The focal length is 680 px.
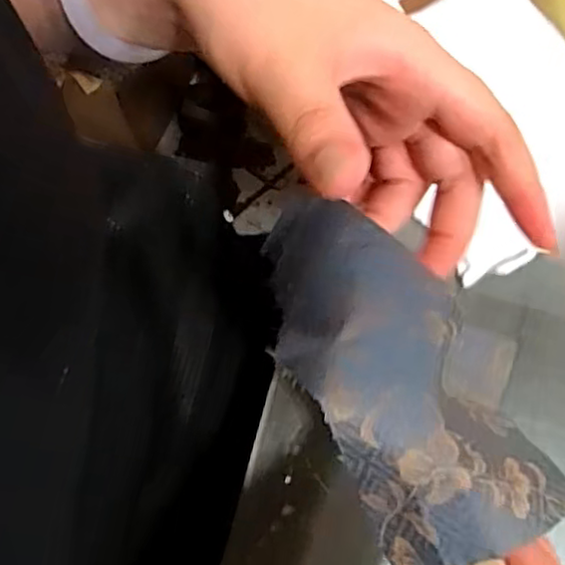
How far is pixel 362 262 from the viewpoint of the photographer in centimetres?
22.7

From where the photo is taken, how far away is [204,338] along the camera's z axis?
1.355ft

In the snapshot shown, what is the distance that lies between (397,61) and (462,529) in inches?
5.54

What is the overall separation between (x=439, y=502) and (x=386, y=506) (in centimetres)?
1.4

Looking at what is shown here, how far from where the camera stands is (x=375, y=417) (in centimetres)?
17.4

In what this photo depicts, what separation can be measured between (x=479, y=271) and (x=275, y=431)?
0.459ft

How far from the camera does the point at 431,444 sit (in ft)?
0.565

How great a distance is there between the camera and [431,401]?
17.7 cm

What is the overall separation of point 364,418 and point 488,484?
1.35 inches

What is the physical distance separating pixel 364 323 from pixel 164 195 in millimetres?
273

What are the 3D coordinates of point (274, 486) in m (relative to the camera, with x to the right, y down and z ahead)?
(-0.004, 0.101, 0.364)

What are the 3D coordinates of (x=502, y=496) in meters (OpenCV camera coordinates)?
(0.054, 0.051, 0.176)

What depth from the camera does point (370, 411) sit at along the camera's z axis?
17.5 centimetres

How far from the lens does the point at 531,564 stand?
20.8 centimetres

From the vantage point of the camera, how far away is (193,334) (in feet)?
1.353

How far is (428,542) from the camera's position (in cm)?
17.8

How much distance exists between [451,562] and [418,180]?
5.66 inches

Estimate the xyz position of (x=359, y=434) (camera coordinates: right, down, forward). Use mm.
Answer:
(19, 36, 173)
